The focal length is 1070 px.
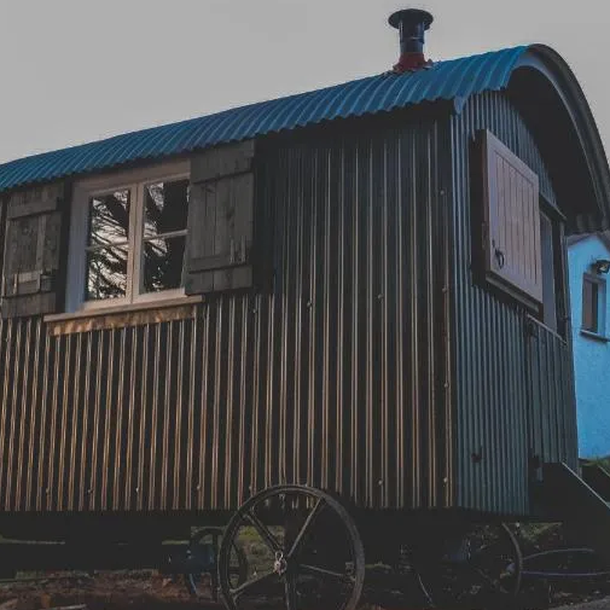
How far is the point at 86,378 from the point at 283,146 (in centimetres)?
252

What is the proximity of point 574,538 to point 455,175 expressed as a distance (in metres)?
2.79

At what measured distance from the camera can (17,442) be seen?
9099 millimetres

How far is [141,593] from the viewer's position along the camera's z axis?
10308 millimetres

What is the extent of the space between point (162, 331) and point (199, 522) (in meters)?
1.60

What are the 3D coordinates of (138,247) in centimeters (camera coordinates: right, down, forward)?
(-136, -47, 871)

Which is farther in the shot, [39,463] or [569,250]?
[569,250]

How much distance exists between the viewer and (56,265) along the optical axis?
9104 mm

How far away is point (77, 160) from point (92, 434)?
234 centimetres

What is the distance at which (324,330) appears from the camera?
7.73 metres

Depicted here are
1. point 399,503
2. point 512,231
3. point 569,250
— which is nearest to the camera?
point 399,503

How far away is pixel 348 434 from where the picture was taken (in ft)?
24.4

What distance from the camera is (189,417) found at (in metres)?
8.25

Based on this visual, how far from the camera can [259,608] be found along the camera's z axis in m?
8.90

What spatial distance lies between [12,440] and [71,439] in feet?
2.20

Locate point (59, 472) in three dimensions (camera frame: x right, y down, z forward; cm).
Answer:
(-202, 138, 881)

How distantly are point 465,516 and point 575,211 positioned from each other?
14.4 feet

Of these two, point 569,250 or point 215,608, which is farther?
point 569,250

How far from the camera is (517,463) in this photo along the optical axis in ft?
27.0

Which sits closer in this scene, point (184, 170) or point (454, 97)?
point (454, 97)

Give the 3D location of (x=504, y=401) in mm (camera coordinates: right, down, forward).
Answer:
(1509, 732, 8112)

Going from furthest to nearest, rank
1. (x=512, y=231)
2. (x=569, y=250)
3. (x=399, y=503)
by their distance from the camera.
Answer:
(x=569, y=250)
(x=512, y=231)
(x=399, y=503)

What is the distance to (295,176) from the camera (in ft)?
26.8
